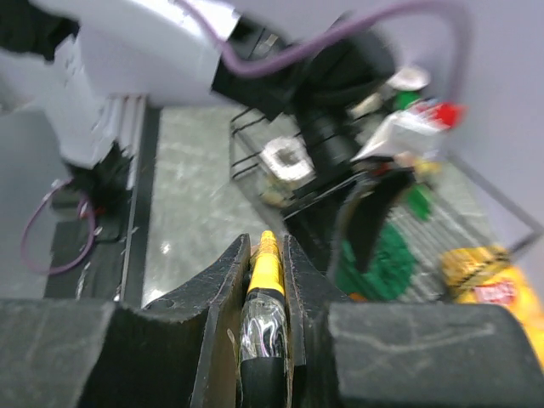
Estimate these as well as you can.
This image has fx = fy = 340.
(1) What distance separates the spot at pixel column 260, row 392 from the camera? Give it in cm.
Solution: I'd say 7.2 cm.
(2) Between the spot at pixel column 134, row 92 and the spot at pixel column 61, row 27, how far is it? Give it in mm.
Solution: My estimate is 476 mm.
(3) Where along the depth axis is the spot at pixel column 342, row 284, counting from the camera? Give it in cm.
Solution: Depth: 52.4 cm.
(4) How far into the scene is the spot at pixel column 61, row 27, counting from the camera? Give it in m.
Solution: Looks like 0.355 m.
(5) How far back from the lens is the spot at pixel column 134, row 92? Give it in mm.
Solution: Roughly 809 mm.
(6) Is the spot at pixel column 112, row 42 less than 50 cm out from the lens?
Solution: No
